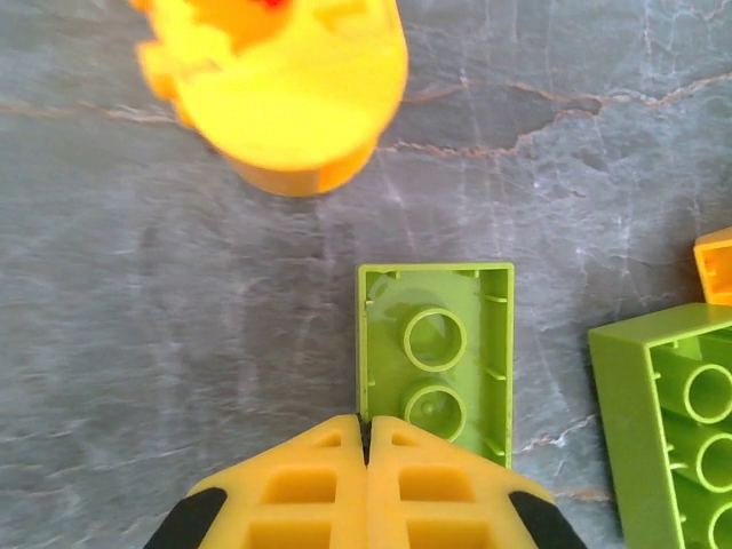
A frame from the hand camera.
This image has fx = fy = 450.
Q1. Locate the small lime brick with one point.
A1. (435, 349)

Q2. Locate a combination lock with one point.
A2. The camera can't see the combination lock from here.

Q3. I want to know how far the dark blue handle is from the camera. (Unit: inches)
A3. I don't see any dark blue handle in this image.

